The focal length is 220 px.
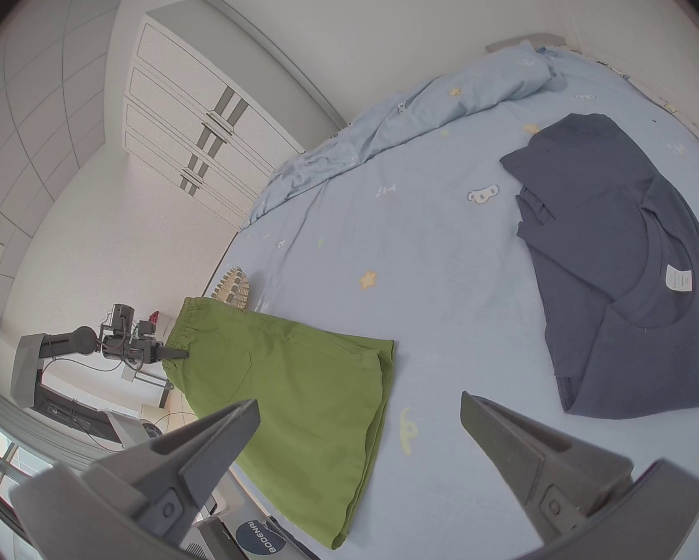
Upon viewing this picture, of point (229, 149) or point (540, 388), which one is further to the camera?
point (229, 149)

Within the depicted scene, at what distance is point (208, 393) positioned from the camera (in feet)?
1.22

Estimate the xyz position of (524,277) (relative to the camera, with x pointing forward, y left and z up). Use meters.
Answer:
(0.212, -0.204, 0.006)

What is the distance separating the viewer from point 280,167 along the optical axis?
1378 mm

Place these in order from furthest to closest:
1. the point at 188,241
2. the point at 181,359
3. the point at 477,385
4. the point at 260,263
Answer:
1. the point at 188,241
2. the point at 260,263
3. the point at 181,359
4. the point at 477,385

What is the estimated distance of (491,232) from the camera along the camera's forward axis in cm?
26.7

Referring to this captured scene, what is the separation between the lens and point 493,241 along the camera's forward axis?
26.0cm

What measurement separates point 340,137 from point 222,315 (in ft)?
2.99

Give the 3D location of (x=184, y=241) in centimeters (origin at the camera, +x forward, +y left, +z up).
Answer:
(271.2, 241.6, 60.0)

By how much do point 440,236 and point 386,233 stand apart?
11.3 centimetres

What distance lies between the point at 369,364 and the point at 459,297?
14.3cm

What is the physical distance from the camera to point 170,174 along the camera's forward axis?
1.80 metres

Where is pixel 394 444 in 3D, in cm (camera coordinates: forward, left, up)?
(20.4, -5.1, -18.4)

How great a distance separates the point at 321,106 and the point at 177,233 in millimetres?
2599

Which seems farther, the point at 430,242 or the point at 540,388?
the point at 430,242

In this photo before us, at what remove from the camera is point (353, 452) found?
0.21m

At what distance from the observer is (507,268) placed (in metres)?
0.23

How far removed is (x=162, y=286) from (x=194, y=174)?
78.44 inches

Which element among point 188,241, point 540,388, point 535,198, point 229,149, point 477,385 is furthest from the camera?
point 188,241

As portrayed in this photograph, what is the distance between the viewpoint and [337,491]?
192mm

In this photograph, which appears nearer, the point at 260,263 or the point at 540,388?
the point at 540,388

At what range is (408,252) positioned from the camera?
34.8 centimetres

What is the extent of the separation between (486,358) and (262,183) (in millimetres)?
1953
